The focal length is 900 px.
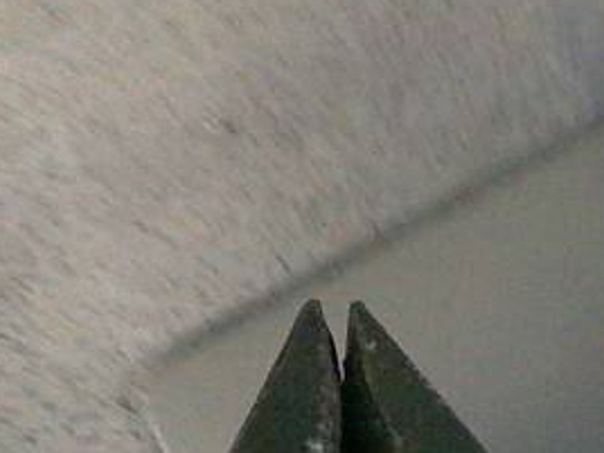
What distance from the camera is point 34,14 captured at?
0.303m

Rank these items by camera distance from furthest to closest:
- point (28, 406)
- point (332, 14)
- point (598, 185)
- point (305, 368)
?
1. point (332, 14)
2. point (598, 185)
3. point (28, 406)
4. point (305, 368)

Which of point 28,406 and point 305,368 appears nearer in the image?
point 305,368

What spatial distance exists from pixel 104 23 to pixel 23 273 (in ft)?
0.311

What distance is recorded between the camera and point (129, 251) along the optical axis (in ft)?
0.879

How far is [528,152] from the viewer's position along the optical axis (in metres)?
0.292

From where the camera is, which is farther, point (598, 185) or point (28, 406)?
point (598, 185)

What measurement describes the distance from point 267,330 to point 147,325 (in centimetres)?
3.5

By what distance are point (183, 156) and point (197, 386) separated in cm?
7.6

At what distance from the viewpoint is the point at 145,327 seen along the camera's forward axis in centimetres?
25.8

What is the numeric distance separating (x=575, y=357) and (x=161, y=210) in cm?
12.6

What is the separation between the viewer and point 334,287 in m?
0.261

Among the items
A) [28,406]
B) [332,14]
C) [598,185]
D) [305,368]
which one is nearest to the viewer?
[305,368]

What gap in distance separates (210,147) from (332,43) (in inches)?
2.30

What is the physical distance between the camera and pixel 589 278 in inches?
10.49

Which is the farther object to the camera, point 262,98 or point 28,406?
point 262,98

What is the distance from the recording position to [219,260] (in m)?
0.269

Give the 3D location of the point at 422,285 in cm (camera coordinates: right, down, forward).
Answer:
(3.4, 1.6, 26.2)

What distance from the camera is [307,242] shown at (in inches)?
10.77

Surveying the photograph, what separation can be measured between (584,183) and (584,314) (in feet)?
0.140

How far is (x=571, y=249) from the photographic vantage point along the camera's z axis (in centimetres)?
27.0

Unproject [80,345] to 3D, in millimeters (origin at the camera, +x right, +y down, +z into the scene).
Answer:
(-63, 34, 255)

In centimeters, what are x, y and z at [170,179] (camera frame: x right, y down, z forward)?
(-4.1, -1.5, 27.9)
